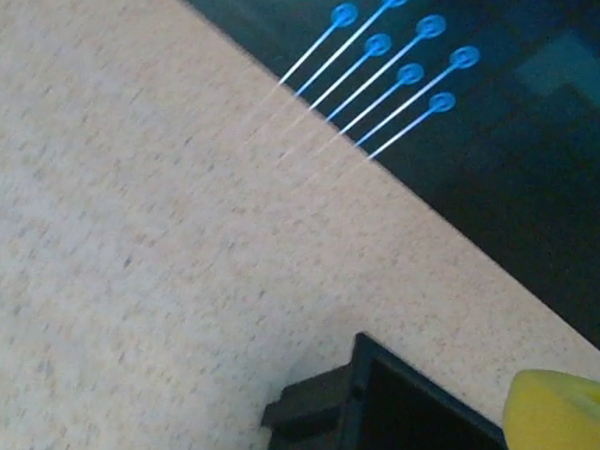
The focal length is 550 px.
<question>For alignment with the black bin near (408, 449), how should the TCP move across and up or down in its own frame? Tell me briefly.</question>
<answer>The gripper should go 107 millimetres right and 217 millimetres down.</answer>
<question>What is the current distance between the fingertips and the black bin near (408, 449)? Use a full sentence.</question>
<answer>Distance from the claw tips to the black bin near (408, 449) is estimated at 291 millimetres.</answer>
